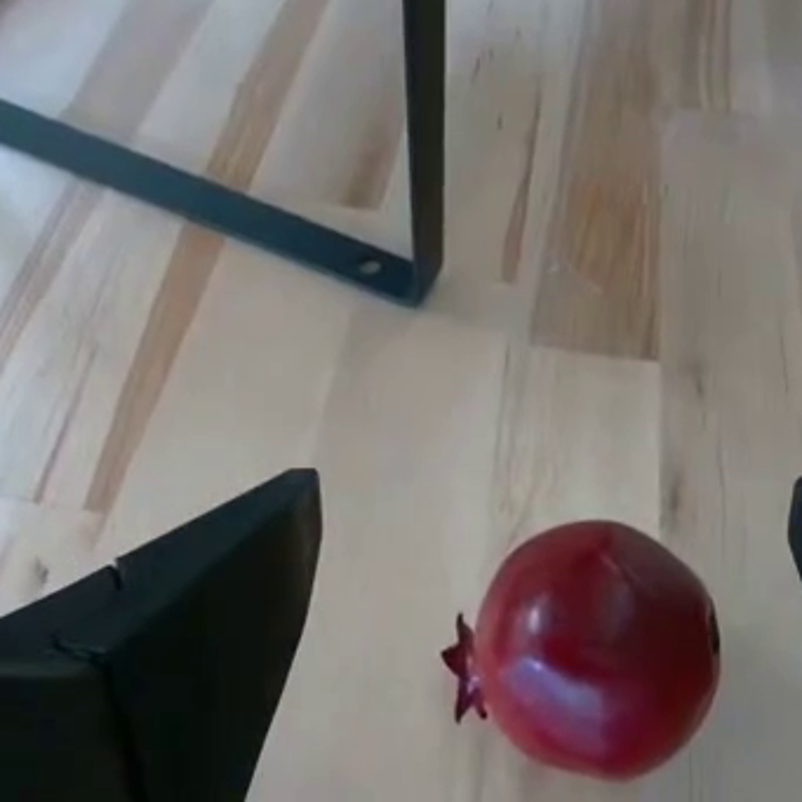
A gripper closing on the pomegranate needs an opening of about 46 millimetres.
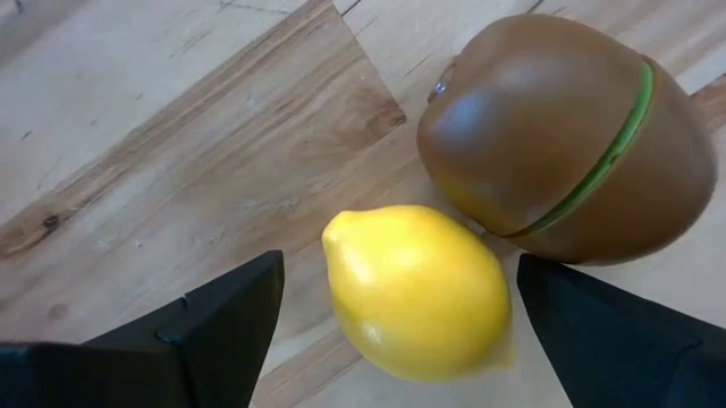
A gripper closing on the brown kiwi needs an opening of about 63 millimetres.
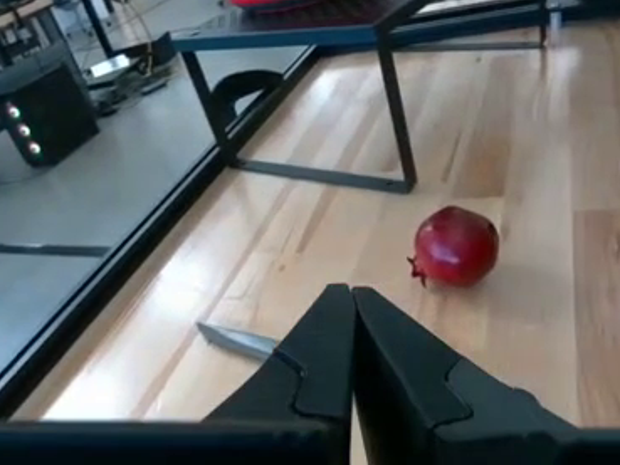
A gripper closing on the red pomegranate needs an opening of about 47 millimetres.
